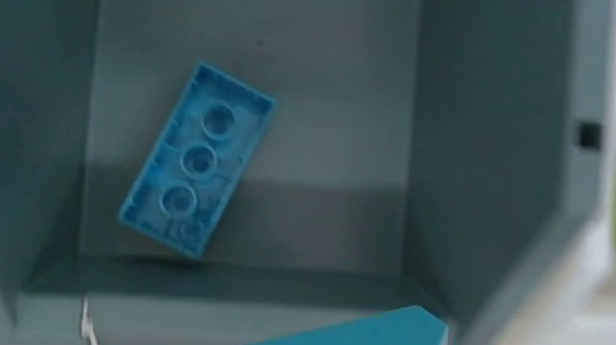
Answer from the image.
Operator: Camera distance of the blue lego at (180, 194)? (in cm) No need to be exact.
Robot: 21
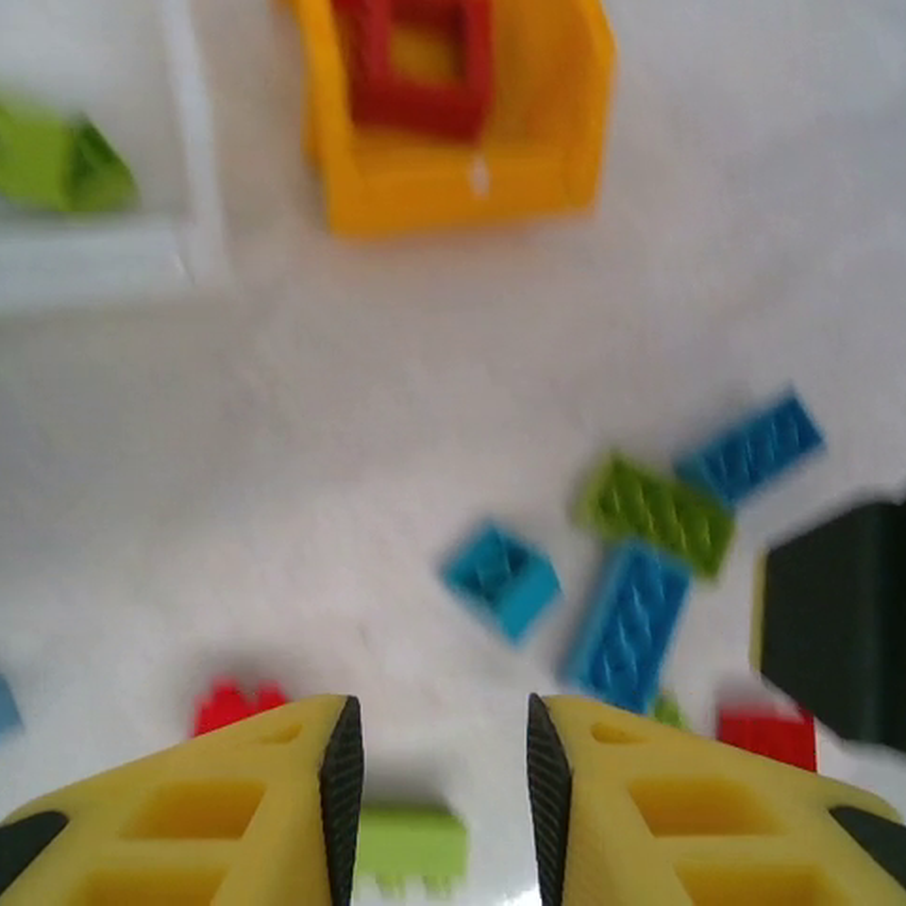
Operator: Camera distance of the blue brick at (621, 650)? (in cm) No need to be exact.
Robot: 29
